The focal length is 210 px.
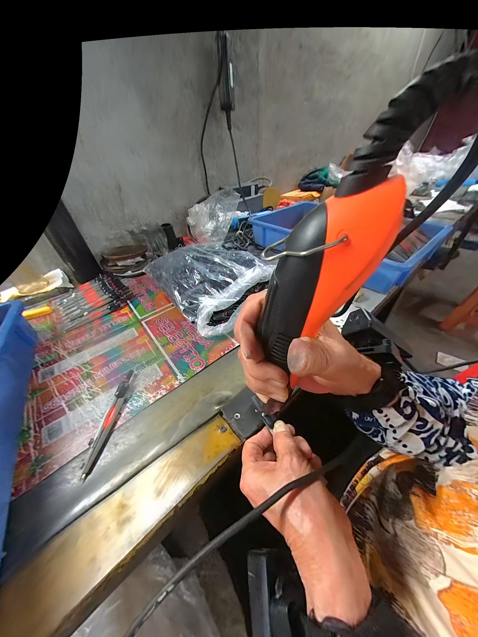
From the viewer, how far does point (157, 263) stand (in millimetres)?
488

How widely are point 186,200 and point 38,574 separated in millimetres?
791

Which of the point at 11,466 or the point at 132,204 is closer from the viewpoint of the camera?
the point at 11,466

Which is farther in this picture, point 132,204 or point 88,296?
point 132,204

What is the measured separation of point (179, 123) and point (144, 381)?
67.6cm

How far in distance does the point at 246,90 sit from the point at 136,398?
903mm

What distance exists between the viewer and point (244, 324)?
0.136m

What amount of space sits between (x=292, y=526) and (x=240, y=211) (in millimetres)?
742

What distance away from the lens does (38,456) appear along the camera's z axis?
24.1 centimetres

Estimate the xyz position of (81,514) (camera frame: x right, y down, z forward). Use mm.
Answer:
(-152, 189, 198)

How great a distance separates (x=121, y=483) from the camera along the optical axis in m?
0.214

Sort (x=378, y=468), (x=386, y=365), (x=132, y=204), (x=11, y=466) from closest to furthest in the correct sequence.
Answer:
(x=386, y=365), (x=11, y=466), (x=378, y=468), (x=132, y=204)

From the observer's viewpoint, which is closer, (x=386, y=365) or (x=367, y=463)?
(x=386, y=365)

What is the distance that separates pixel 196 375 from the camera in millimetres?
309

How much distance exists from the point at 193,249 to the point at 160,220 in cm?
25.5

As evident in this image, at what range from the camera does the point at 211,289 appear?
16.40 inches

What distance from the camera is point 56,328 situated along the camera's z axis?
40.9 cm

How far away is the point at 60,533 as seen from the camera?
0.190 metres

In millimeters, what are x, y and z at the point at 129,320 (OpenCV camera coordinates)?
(-220, 5, 416)

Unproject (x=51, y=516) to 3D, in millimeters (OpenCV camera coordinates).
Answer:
(-180, 190, 198)

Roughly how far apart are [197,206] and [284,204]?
383 millimetres

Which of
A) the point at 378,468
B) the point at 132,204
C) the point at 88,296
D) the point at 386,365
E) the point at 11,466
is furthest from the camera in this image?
the point at 132,204

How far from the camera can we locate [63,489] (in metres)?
0.214
